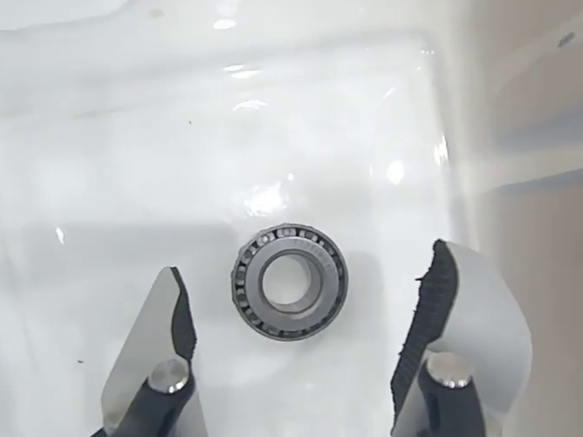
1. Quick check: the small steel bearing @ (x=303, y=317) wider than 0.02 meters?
Yes
